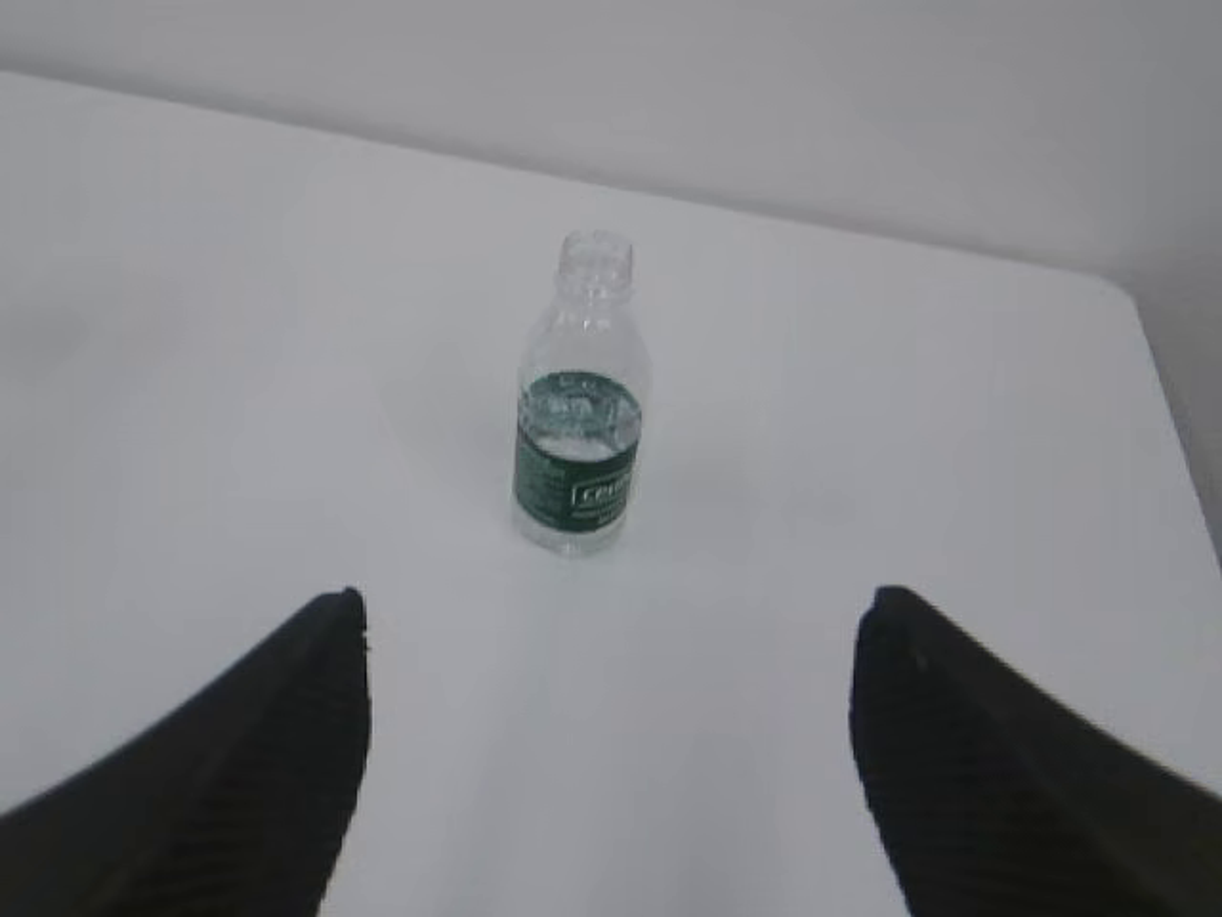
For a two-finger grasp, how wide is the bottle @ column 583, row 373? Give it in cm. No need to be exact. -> 5 centimetres
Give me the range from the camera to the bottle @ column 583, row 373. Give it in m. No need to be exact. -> 0.39 metres
